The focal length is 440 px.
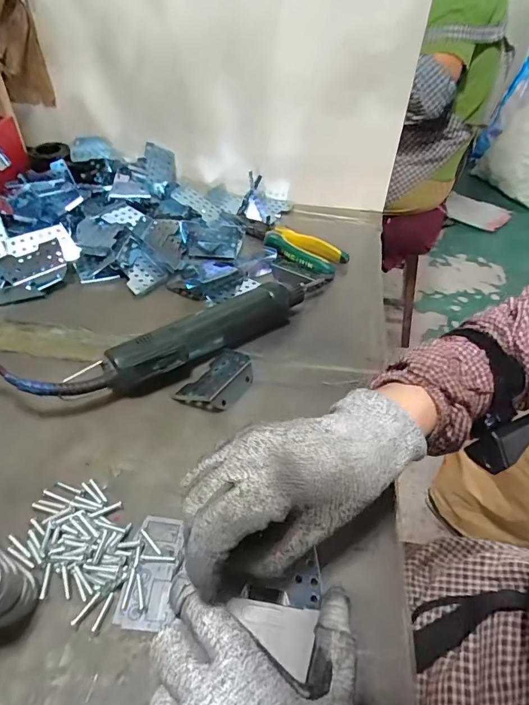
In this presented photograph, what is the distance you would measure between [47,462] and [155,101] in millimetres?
510

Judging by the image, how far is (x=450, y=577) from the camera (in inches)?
17.99

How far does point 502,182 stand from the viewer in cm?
227.6

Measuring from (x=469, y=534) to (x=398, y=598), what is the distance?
93.3cm

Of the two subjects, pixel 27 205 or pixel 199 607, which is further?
pixel 27 205

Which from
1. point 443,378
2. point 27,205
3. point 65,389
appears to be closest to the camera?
point 443,378

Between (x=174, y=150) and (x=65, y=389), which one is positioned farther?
(x=174, y=150)

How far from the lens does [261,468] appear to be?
0.716 feet

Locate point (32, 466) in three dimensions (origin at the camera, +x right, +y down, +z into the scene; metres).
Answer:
(-0.179, 0.088, 0.339)

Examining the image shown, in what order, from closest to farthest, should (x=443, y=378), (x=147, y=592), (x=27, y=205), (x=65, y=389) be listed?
(x=147, y=592) → (x=443, y=378) → (x=65, y=389) → (x=27, y=205)

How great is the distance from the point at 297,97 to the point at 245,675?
3.385 ft

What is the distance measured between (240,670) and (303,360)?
10.61 inches

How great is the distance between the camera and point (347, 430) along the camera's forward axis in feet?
0.86

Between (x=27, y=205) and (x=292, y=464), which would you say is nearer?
(x=292, y=464)

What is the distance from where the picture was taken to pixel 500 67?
40.74 inches

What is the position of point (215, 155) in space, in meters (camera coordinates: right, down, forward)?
(-0.072, -0.292, 0.649)

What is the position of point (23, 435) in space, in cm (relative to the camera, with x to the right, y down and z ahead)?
(-19.7, 6.8, 35.7)

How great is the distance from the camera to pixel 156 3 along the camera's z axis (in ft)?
1.77

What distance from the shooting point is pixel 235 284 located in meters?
0.51

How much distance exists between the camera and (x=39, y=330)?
1.455 ft

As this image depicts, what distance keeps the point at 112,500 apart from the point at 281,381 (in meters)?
0.17

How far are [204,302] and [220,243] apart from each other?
94 mm

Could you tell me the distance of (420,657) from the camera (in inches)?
16.58
